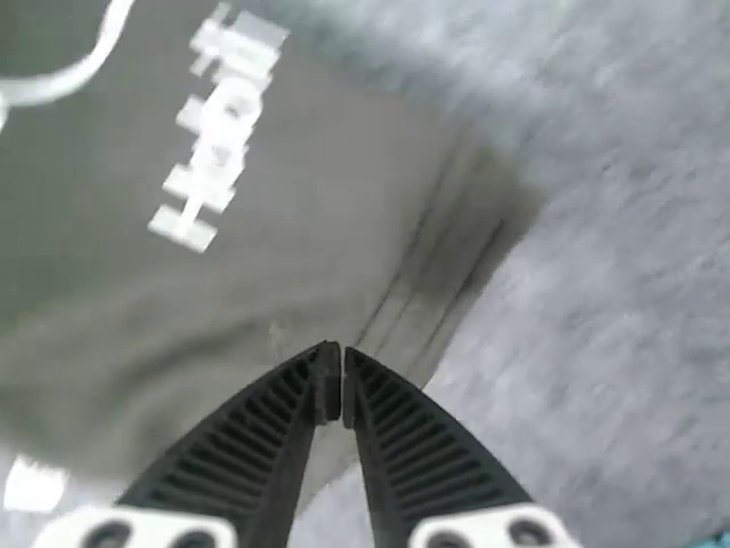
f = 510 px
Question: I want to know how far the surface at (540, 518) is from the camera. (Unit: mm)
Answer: 74

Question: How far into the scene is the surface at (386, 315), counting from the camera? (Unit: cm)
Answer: 17.9

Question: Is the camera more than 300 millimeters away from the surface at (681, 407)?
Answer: no

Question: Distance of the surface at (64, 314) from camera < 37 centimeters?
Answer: yes

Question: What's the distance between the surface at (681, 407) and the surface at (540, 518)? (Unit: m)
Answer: 0.150

